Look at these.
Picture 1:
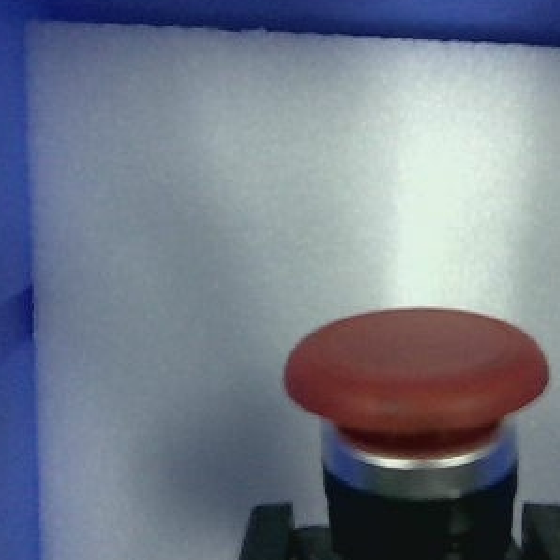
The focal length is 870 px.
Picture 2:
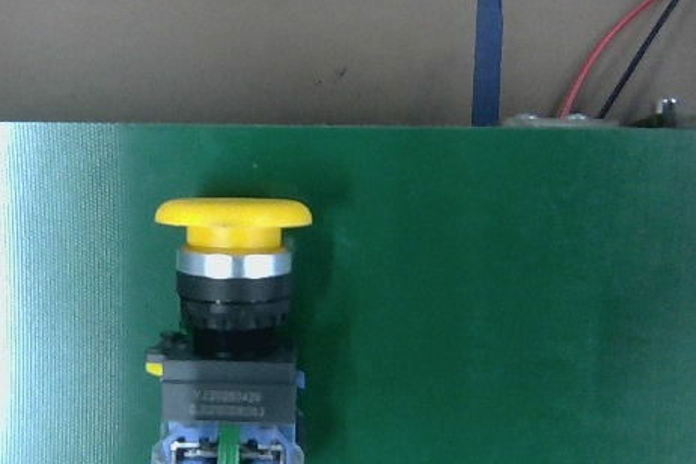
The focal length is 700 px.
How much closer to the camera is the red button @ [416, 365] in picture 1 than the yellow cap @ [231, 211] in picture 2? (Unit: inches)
1.5
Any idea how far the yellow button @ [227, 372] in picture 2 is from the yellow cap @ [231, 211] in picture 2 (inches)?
1.6
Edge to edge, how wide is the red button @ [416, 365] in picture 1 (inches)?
1.7
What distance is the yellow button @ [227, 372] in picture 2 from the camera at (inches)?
6.9
